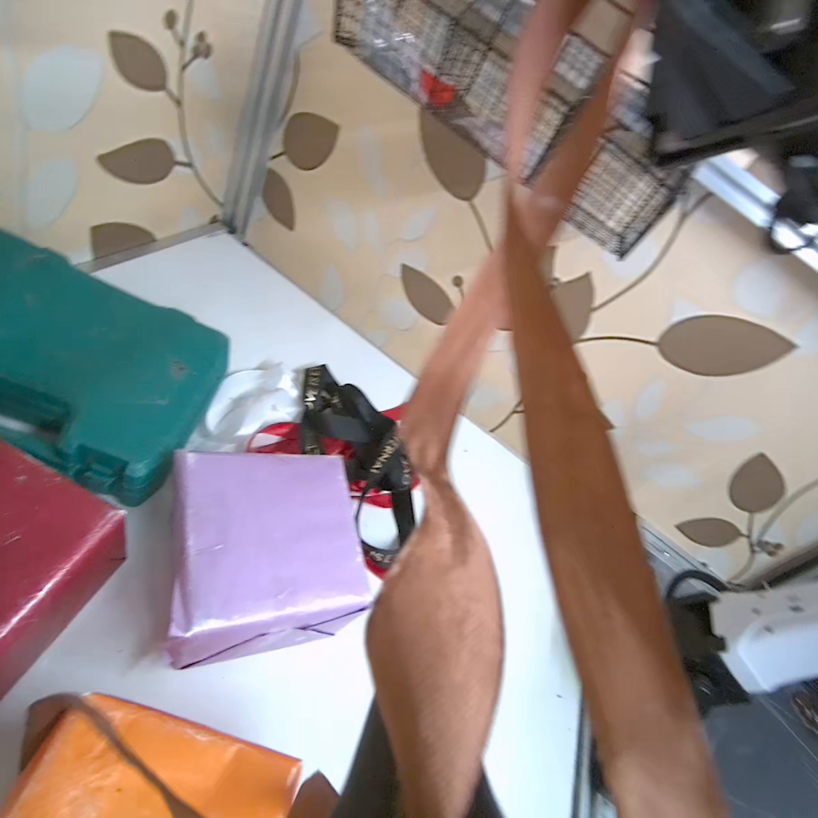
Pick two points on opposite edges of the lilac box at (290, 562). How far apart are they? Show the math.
Actual size ≈ 13.5 cm
Opposite edges: (177, 559), (364, 565)
Apparent size = √((364 - 177)² + (565 - 559)²) = 187 px
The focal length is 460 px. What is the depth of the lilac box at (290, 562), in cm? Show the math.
Distance from the camera = focal length × actual size / apparent size = 460 × 13.5 / 187 = 33.2 cm
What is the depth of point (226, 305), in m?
0.601
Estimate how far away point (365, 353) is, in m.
0.677
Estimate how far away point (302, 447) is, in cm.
48.2
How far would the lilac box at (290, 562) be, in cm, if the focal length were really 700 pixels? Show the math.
Distance from the camera = focal length × actual size / apparent size = 700 × 13.5 / 187 = 50.5 cm
